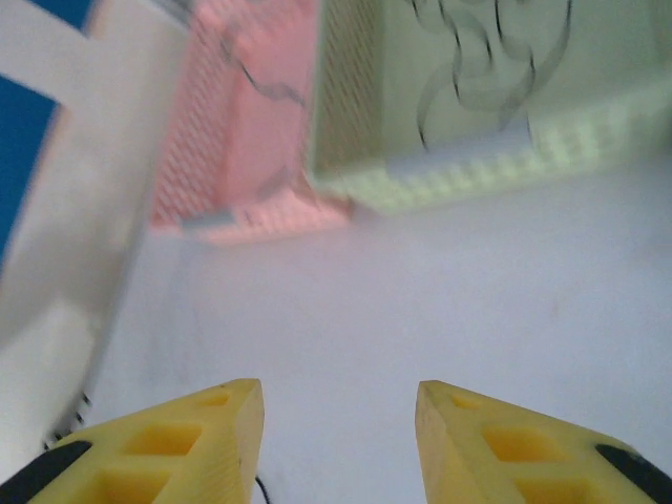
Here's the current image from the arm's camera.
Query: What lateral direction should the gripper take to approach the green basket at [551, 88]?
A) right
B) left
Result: A
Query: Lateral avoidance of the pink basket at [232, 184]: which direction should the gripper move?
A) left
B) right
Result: B
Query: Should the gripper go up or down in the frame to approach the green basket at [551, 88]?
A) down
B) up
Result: B
